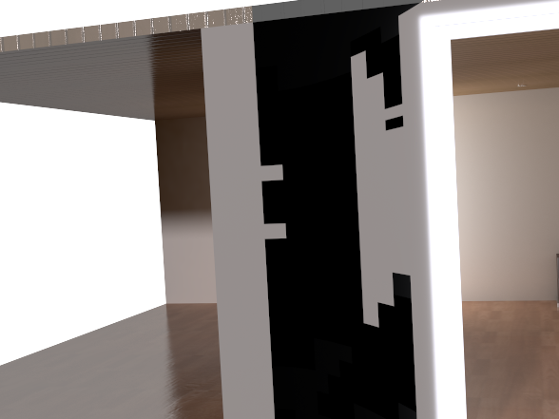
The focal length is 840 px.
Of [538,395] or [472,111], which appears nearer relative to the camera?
[538,395]

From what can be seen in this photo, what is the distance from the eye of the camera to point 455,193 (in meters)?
4.89

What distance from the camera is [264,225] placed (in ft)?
17.1

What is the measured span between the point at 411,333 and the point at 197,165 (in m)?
7.59

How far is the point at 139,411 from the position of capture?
21.2ft

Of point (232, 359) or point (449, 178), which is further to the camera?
point (232, 359)

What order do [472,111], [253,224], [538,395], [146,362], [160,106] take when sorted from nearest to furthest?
1. [253,224]
2. [538,395]
3. [146,362]
4. [160,106]
5. [472,111]

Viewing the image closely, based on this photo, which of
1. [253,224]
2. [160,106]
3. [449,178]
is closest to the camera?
[449,178]

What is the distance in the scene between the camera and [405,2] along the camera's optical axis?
490 cm

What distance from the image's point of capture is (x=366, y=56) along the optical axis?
4972mm

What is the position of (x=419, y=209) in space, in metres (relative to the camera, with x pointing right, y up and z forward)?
(0.81, 0.00, 4.93)

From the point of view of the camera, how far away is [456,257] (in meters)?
4.91

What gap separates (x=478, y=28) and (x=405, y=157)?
0.83 meters

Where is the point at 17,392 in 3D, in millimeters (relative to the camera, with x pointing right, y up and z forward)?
(-2292, -1605, 7294)

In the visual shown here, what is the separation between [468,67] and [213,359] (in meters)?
3.75

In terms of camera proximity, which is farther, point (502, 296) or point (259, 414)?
point (502, 296)

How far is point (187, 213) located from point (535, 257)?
15.9 feet

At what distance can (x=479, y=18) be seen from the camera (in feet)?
15.7

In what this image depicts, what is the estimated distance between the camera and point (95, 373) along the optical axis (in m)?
7.90

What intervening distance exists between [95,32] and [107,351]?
4.47 m

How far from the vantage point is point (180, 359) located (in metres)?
8.36

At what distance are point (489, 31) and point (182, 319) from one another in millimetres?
6964

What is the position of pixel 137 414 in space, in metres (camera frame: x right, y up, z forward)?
(-1.09, -1.57, 6.40)
